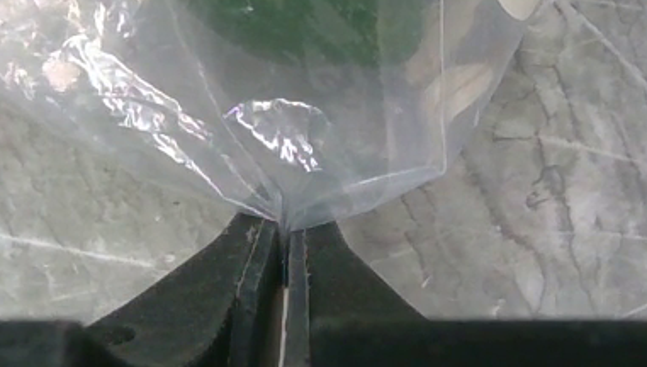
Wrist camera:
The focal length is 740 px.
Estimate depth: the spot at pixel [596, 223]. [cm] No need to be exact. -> approx. 21 cm
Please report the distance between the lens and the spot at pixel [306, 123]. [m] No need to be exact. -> approx. 0.16 m
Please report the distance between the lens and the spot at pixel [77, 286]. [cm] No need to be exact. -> approx. 21 cm
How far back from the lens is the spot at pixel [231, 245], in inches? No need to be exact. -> approx. 4 in
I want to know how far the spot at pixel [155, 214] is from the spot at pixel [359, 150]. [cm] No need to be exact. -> approx. 7 cm
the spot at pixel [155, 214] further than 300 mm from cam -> no
